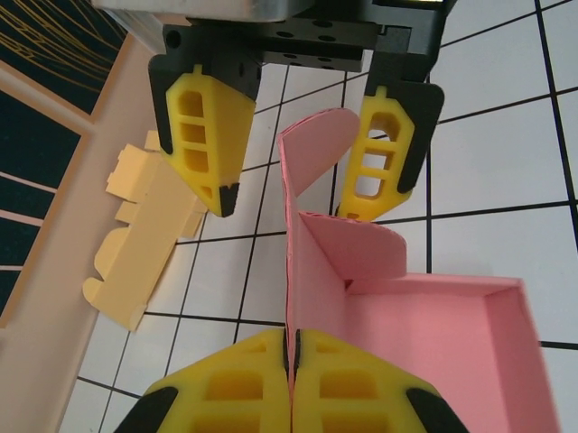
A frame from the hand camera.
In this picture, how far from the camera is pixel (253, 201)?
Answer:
about 45.3 centimetres
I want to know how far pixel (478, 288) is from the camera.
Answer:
about 22.8 centimetres
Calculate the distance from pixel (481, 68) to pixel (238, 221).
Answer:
about 31.1 centimetres
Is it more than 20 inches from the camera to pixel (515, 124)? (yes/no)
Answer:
no
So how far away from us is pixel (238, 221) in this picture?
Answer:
about 45.4 centimetres
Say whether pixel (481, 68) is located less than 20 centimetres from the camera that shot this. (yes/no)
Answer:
no
